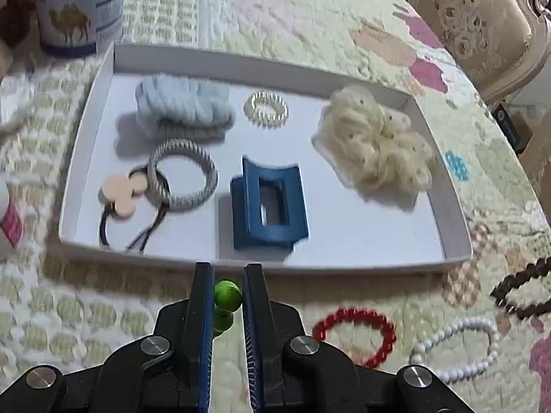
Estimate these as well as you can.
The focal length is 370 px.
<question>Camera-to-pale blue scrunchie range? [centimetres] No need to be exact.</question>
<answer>28 centimeters.</answer>
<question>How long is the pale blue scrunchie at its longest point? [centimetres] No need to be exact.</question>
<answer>8 centimeters.</answer>
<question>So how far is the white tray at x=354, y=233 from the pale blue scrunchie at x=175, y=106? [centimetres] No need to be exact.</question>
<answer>18 centimeters.</answer>
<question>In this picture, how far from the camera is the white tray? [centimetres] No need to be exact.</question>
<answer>30 centimeters.</answer>
